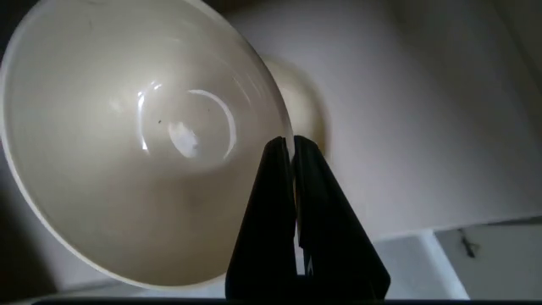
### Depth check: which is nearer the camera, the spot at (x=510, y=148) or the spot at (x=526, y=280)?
spot at (x=510, y=148)

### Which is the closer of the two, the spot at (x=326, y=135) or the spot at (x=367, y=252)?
spot at (x=367, y=252)

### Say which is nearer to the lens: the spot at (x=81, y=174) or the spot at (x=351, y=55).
spot at (x=81, y=174)

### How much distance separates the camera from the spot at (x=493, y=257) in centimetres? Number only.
26.0

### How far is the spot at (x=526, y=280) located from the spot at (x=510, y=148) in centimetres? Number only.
12.4

